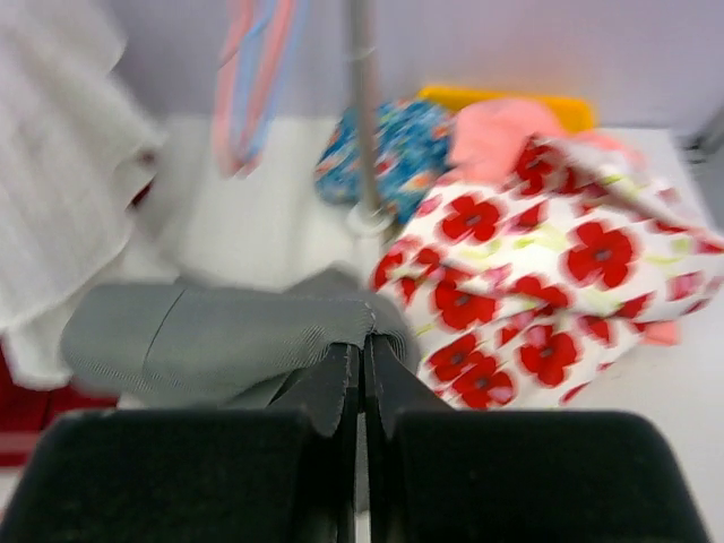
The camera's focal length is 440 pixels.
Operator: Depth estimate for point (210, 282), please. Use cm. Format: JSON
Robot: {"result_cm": 55.0}
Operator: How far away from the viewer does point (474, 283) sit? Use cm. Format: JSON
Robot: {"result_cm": 40.5}
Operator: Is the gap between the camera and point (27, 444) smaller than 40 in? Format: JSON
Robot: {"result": true}
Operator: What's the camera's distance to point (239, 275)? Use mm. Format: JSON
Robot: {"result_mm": 555}
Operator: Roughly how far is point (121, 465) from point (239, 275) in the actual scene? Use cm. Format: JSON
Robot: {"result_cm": 54.2}
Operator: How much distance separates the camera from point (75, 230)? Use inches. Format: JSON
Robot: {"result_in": 12.5}
